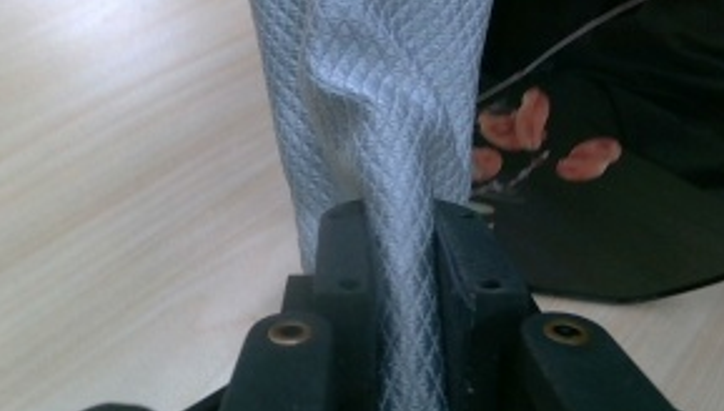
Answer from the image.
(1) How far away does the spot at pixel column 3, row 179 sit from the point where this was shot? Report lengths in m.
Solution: 0.232
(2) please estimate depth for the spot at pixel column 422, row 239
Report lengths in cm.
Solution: 9.3
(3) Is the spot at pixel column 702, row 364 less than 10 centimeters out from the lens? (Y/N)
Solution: N
